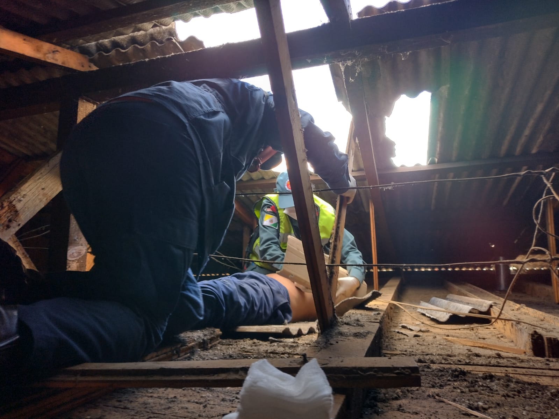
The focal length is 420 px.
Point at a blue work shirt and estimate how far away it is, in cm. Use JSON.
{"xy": [236, 142], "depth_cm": 153.2}
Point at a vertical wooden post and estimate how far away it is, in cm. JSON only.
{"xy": [340, 223], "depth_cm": 177.6}
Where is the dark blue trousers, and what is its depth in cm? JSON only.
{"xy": [137, 247], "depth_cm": 114.8}
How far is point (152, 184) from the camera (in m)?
1.219
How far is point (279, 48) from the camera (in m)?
1.218
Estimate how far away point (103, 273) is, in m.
1.164
